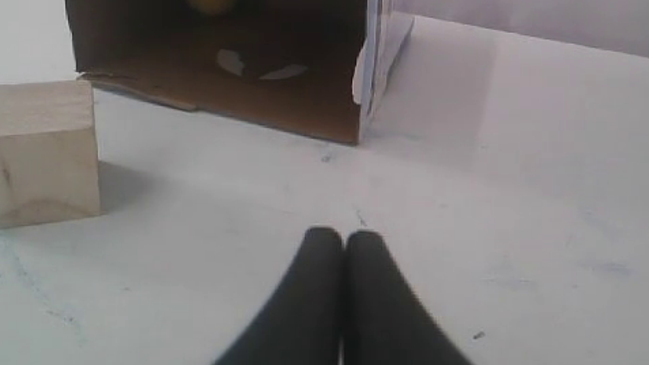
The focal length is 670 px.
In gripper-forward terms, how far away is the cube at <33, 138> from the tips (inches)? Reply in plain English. Looking down the gripper's axis, the fingertips are behind the cube at <33, 138> by 9.3in.
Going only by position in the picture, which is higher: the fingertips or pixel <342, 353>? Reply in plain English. The fingertips are higher in the picture.
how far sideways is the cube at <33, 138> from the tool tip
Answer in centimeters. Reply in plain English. The left/right gap between the gripper fingers and the cube at <33, 138> measures 16.4cm to the left.
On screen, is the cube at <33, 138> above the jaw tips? Yes.
